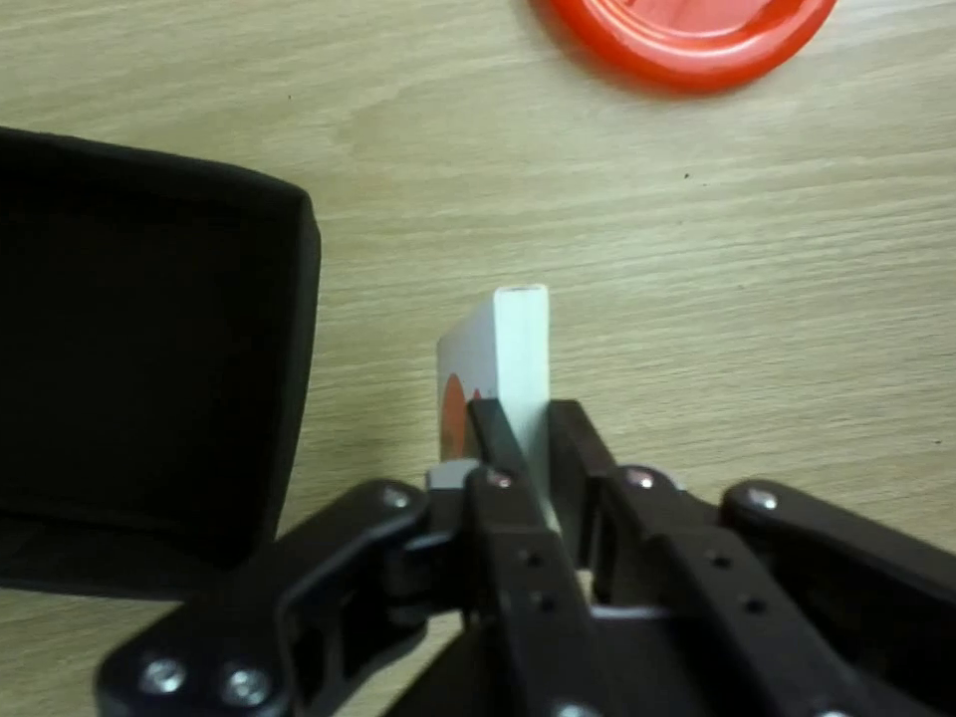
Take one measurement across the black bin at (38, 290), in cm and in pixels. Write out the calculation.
True size ≈ 13.8 cm
Edges: (0, 584), (46, 135)
Apparent size = √((46 - 0)² + (584 - 135)²) = 451 px
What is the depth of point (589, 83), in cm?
30.7
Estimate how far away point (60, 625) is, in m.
0.295
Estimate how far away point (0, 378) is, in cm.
28.6
